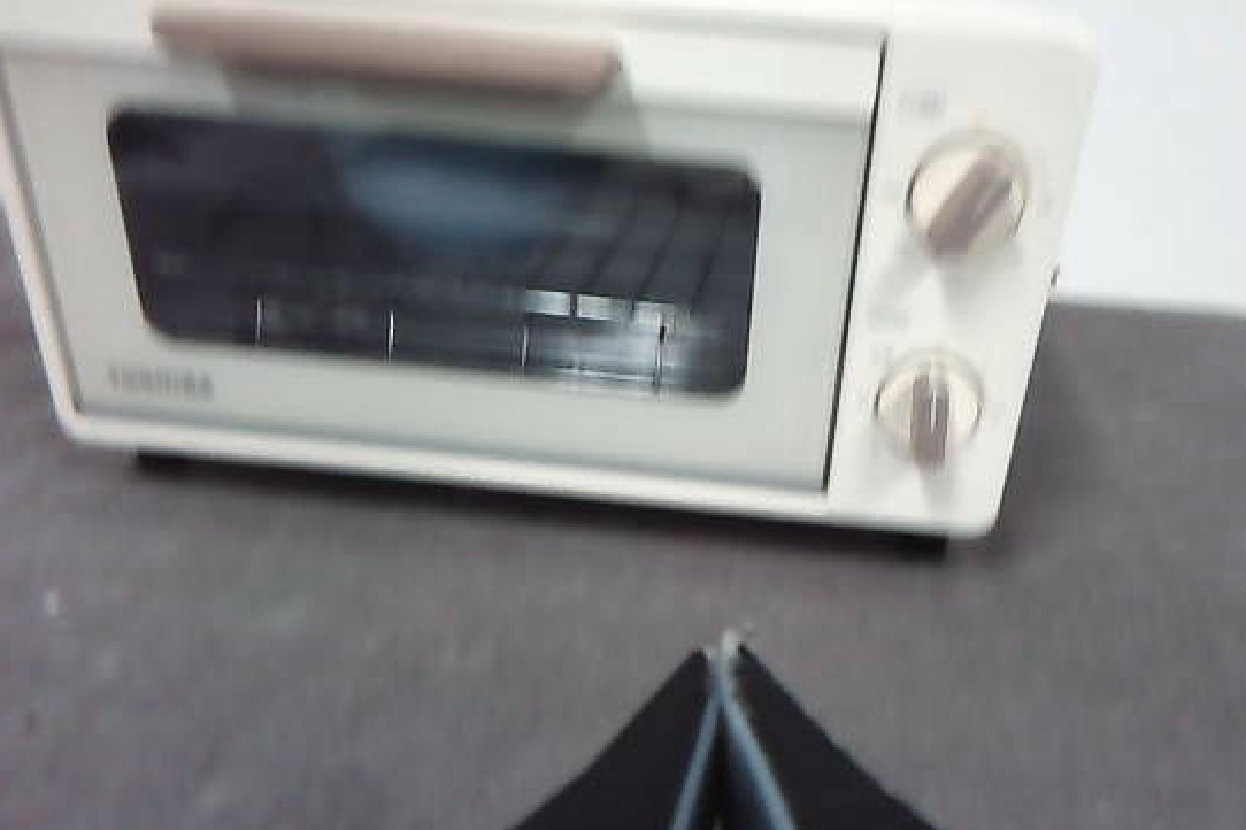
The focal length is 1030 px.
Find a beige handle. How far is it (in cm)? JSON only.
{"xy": [267, 40], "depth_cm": 30.0}
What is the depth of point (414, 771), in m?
0.30
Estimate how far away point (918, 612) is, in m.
0.39
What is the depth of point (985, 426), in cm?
37.0
